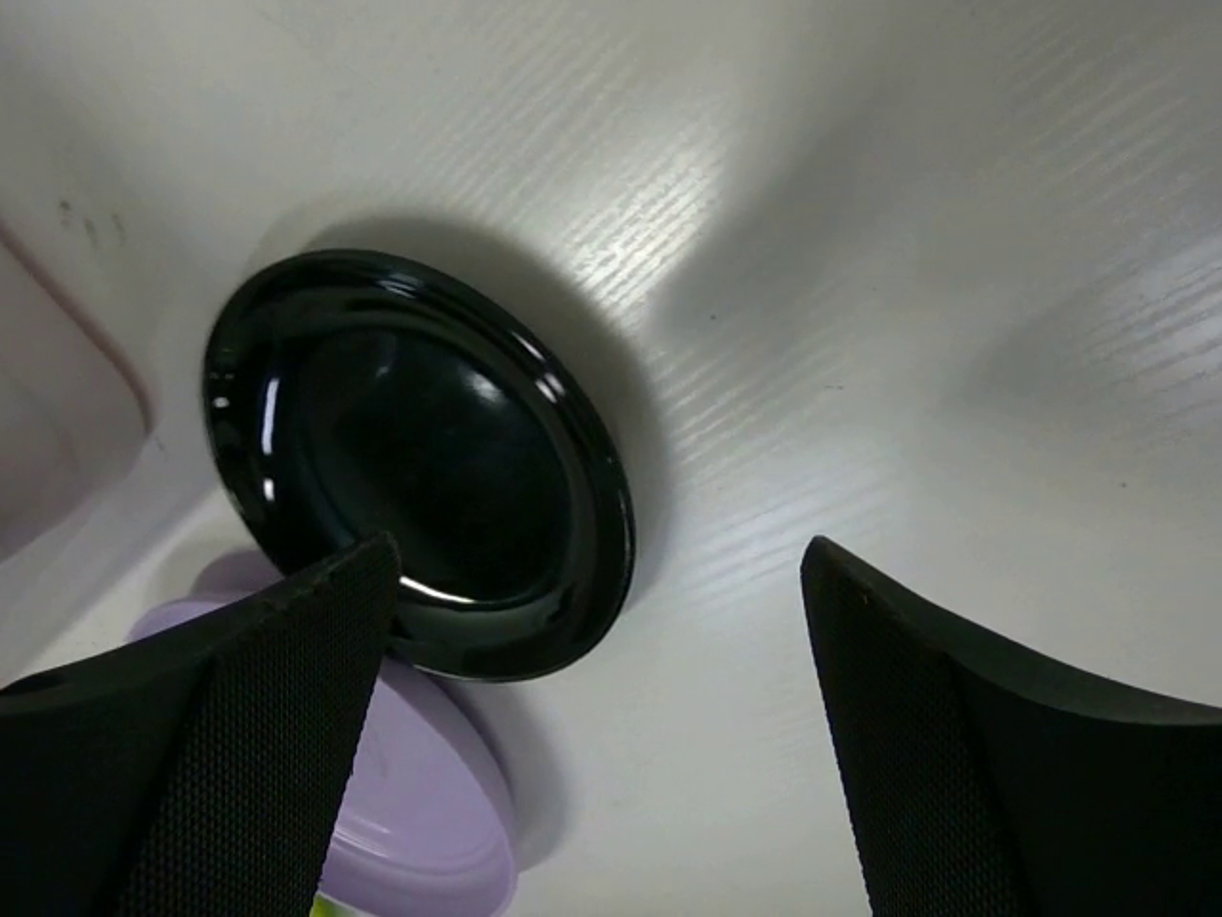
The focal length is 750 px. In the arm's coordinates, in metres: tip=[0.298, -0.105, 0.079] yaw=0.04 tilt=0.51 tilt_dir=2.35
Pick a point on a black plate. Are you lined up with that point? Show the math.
Black plate: pixel (379, 400)
Where the gripper would land: (691, 420)
Offset right in the picture ~ -0.095 m
Offset up in the picture ~ -0.005 m (as if seen from straight overhead; perspective puts the point's pixel above the landing spot)
Picture right, in the arm's axes = (cos(yaw), sin(yaw)) = (cos(0.04), sin(0.04)) = (0.999, 0.040)
Picture up, in the arm's axes = (-sin(yaw), cos(yaw)) = (-0.040, 0.999)
Move = offset right * picture right + offset up * picture up = -0.095 * (0.999, 0.040) + (-0.005) * (-0.040, 0.999) = (-0.095, -0.009) m
Target = tip + move = (0.298, -0.105) + (-0.095, -0.009) = (0.203, -0.114) m
Distance to move = sqrt((-0.095)**2 + (-0.009)**2) = 0.095 m
Lined up (within 0.02 m)? 0.095 >= 0.02, so no
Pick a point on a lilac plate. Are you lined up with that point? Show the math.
Lilac plate: pixel (422, 841)
Where the gripper would land: (691, 420)
Offset right in the picture ~ -0.126 m
Offset up in the picture ~ -0.250 m
Picture right, in the arm's axes = (cos(yaw), sin(yaw)) = (cos(0.04), sin(0.04)) = (0.999, 0.040)
Picture up, in the arm's axes = (-sin(yaw), cos(yaw)) = (-0.040, 0.999)
Move = offset right * picture right + offset up * picture up = -0.126 * (0.999, 0.040) + (-0.250) * (-0.040, 0.999) = (-0.116, -0.255) m
Target = tip + move = (0.298, -0.105) + (-0.116, -0.255) = (0.182, -0.360) m
Distance to move = sqrt((-0.116)**2 + (-0.255)**2) = 0.280 m
Lined up (within 0.02 m)? 0.280 >= 0.02, so no
